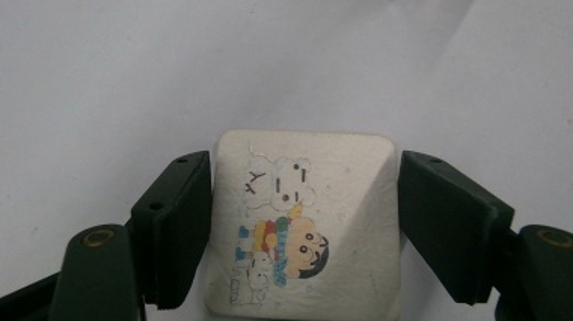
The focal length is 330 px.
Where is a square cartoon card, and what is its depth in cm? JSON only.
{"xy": [302, 250], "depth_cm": 8.8}
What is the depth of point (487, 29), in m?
0.123
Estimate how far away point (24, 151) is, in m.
0.110
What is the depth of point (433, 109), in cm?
11.5
